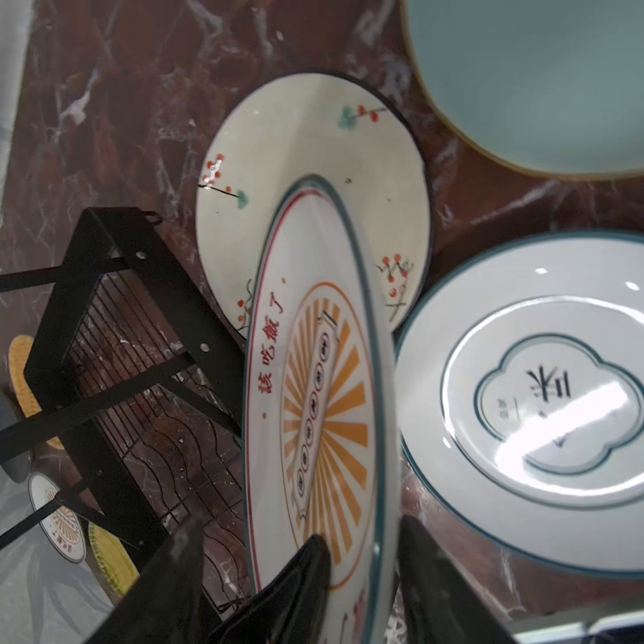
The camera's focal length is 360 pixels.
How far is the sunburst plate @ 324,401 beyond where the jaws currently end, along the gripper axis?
Around 51 millimetres to go.
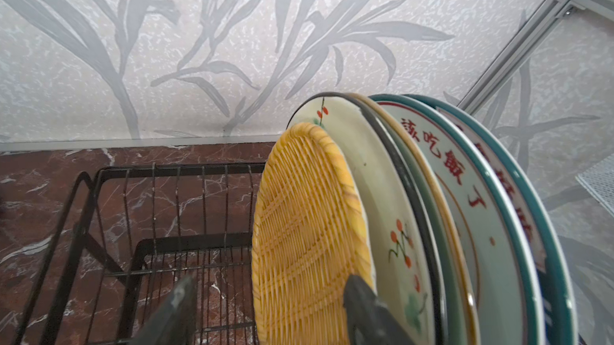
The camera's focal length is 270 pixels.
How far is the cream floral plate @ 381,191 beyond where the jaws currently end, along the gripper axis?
Around 38 millimetres to go.
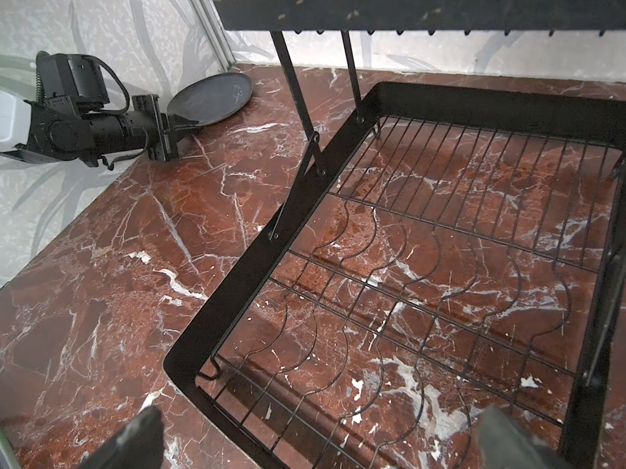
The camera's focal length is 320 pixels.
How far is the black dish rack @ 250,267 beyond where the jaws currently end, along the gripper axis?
Around 218 millimetres to go.
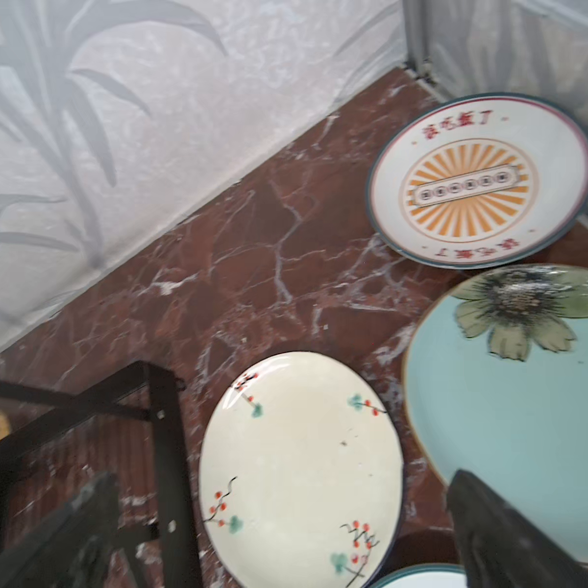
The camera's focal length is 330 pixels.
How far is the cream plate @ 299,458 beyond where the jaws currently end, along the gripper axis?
Around 156 millimetres to go.
